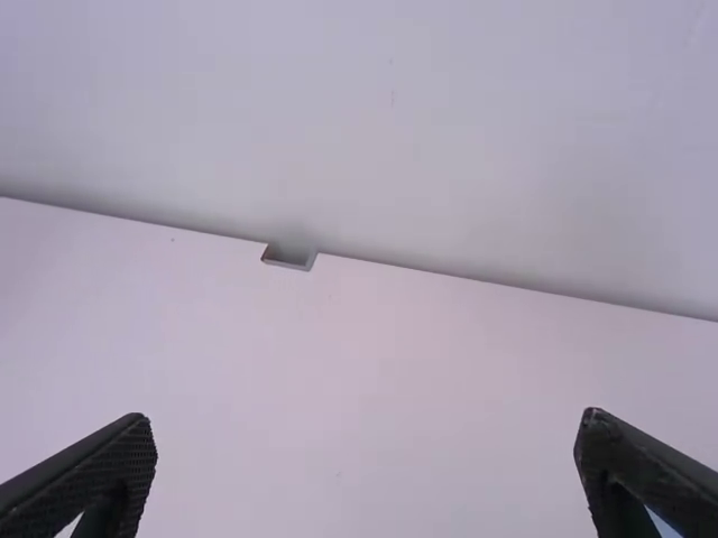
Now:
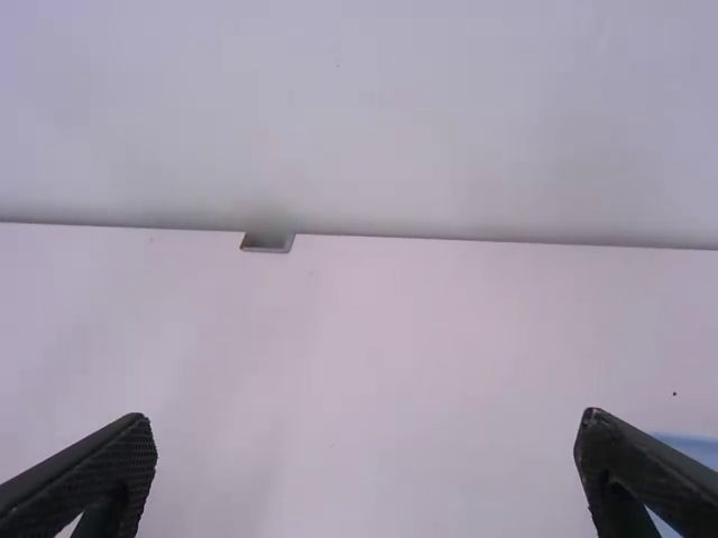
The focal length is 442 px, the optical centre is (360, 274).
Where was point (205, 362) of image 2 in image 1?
[216, 372]
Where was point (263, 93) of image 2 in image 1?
[312, 113]
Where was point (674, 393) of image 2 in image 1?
hidden
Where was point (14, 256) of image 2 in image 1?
[28, 236]
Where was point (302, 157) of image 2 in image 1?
[338, 179]
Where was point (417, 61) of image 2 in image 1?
[471, 105]
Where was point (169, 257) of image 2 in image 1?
[188, 259]
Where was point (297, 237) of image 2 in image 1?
[320, 256]
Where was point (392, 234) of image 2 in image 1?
[413, 266]
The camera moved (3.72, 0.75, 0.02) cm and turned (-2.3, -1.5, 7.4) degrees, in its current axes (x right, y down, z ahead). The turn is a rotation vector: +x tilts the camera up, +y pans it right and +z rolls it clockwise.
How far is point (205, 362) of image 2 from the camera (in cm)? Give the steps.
Same point in image 1: (216, 372)
Lens distortion: small
Without the rotation = (216, 372) rotated by (2.3, 1.5, -7.4) degrees = (242, 370)
Parallax in x = 242 - 205 = 37 px
Pixels from centre = 242 - 360 = -118 px
Depth = (focal length * move right - pixels from centre * move ahead) / parallax = (442 * 3.72 - (-118) * 0.02) / 37 = (1644.24 - (-2.36)) / 37 = 1646.6 / 37 = 44.5 cm
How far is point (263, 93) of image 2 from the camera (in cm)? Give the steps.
Same point in image 1: (312, 113)
Lens distortion: small
Without the rotation = (312, 113) rotated by (2.3, 1.5, -7.4) degrees = (301, 100)
Parallax in x = 301 - 263 = 38 px
Pixels from centre = 301 - 360 = -59 px
Depth = (focal length * move right - pixels from centre * move ahead) / parallax = (442 * 3.72 - (-59) * 0.02) / 38 = (1644.24 - (-1.18)) / 38 = 1645.42 / 38 = 43.3 cm
